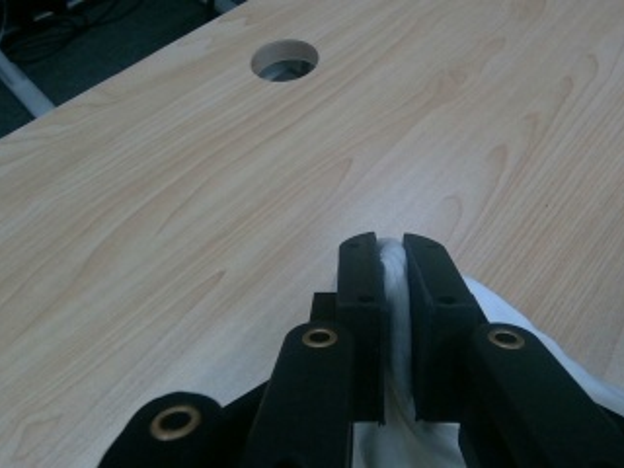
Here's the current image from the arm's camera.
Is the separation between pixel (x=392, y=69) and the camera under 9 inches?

No.

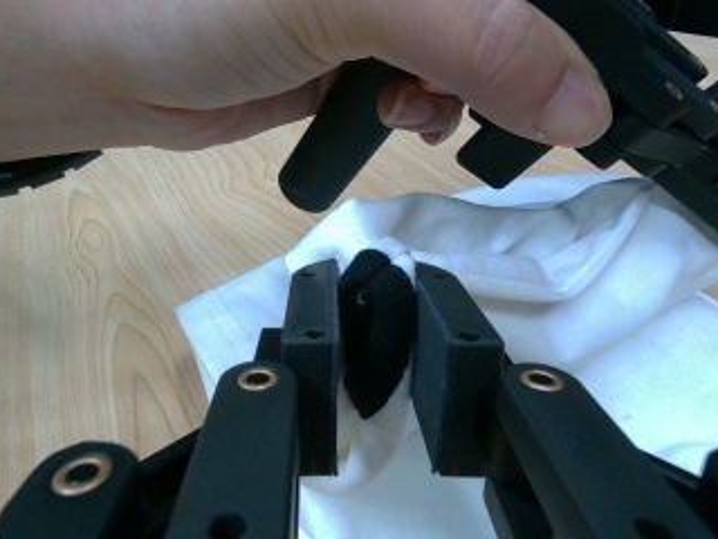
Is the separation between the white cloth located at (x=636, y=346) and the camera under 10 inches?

Yes.

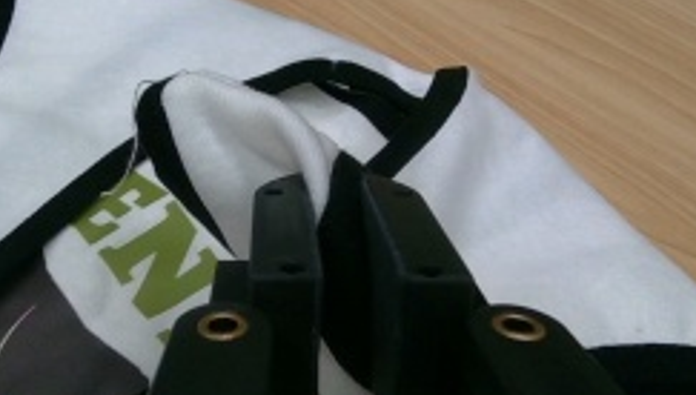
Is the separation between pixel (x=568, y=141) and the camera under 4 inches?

No.

